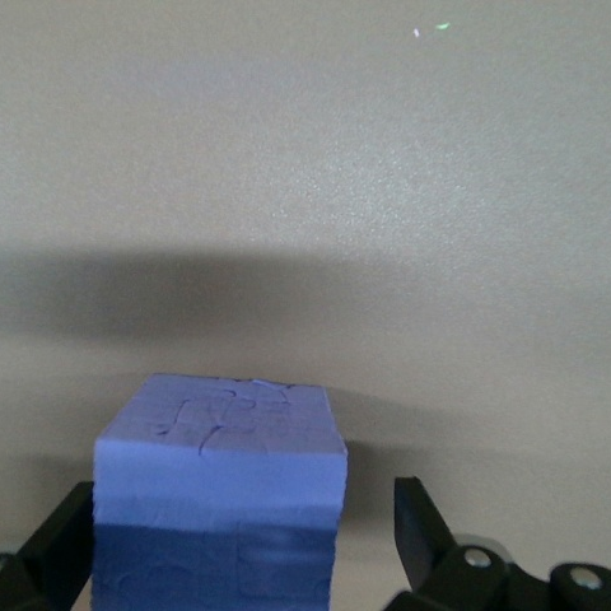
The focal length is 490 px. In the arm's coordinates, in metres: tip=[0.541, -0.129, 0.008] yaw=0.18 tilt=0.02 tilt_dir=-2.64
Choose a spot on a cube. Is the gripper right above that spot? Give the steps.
Cube: pixel (219, 503)
Spot straight below the gripper: (250, 486)
Error right in the image ≈ -0.004 m
Error up in the image ≈ 0.019 m (measured parallel to the ground, though from here the point appears below the landing spot)
Image right, in the arm's axes = (cos(yaw), sin(yaw)) = (cos(0.18), sin(0.18)) = (0.984, 0.179)
Image up, in the arm's axes = (-sin(yaw), cos(yaw)) = (-0.179, 0.984)
Move = error right × image right + error up × image up = -0.004 × (0.984, 0.179) + 0.019 × (-0.179, 0.984) = (-0.007, 0.018) m
Target = tip + move = (0.541, -0.129) + (-0.007, 0.018) = (0.534, -0.111) m
Distance to move = √((-0.007)² + 0.018²) = 0.019 m
Lined up (within 0.02 m)? 0.019 < 0.02, so yes
